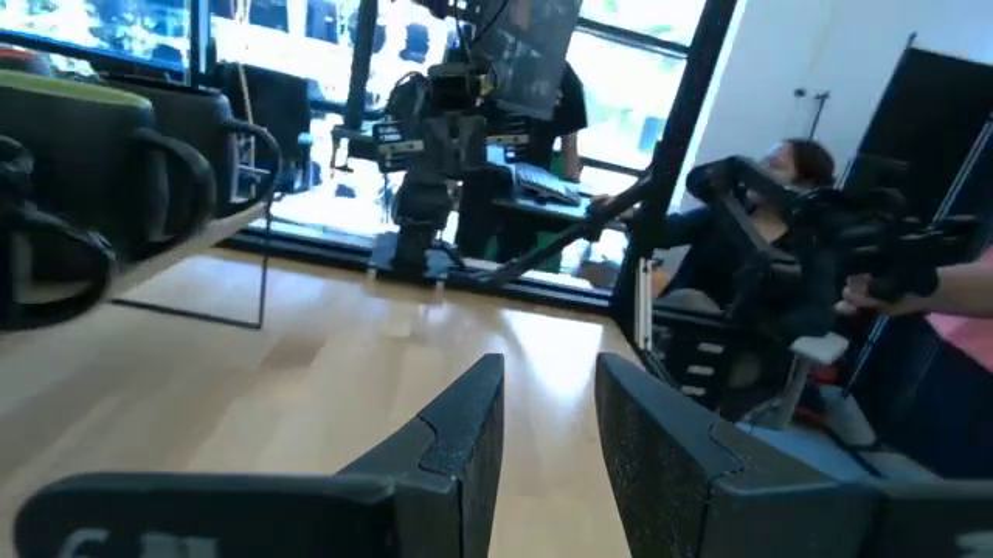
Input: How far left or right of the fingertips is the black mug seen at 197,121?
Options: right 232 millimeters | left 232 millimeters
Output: left 232 millimeters
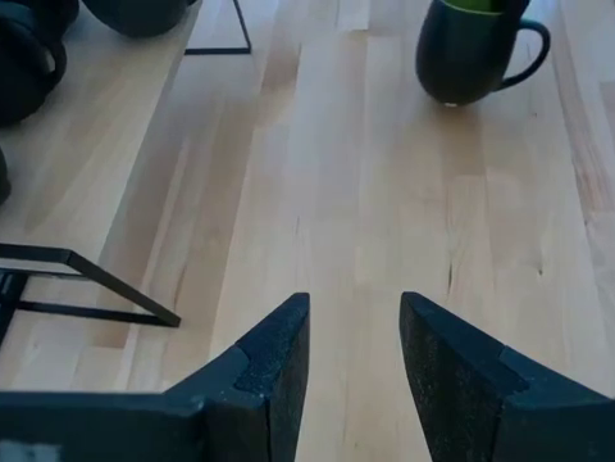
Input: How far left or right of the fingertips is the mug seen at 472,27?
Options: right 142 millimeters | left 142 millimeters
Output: right 142 millimeters
